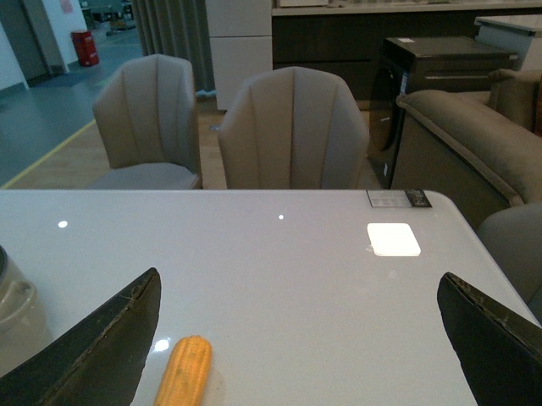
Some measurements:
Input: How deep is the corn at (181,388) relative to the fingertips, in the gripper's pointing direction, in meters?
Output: 0.140
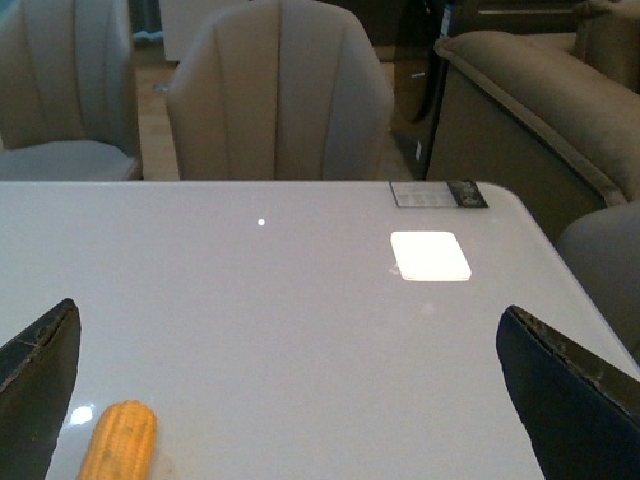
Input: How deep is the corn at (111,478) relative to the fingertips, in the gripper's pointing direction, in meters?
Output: 0.141
